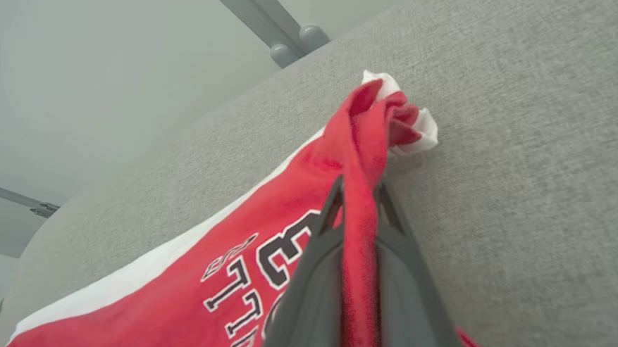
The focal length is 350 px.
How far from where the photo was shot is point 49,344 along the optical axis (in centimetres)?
21.6

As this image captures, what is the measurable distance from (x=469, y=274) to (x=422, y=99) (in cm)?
9.2

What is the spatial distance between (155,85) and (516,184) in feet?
2.373

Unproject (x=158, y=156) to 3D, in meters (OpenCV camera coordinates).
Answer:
(-0.154, -0.018, 0.377)

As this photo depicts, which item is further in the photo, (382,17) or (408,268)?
(382,17)

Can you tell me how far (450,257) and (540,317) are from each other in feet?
0.113

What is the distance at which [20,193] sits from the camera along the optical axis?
3.704 feet

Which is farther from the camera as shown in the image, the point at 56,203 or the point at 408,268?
the point at 56,203

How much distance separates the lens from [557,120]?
0.125 meters

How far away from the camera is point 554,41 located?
14.1 centimetres

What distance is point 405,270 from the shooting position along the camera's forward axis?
69 millimetres

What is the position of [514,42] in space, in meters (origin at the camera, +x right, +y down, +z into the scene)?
(0.100, -0.064, 0.156)

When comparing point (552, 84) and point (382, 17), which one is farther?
point (382, 17)

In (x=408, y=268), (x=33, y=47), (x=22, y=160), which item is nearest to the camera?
(x=408, y=268)

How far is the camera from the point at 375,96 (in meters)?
0.132

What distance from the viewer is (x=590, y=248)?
0.102 m

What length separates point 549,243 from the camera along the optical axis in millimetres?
110

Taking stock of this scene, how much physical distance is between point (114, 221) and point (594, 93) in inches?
15.00

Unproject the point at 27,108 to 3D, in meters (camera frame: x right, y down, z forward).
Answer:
(-0.602, -0.142, 0.790)

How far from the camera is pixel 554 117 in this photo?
0.417ft

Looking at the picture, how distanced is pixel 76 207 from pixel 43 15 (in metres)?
0.355

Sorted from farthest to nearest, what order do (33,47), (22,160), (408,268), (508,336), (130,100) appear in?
(22,160)
(130,100)
(33,47)
(508,336)
(408,268)

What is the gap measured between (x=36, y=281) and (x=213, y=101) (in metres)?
0.432
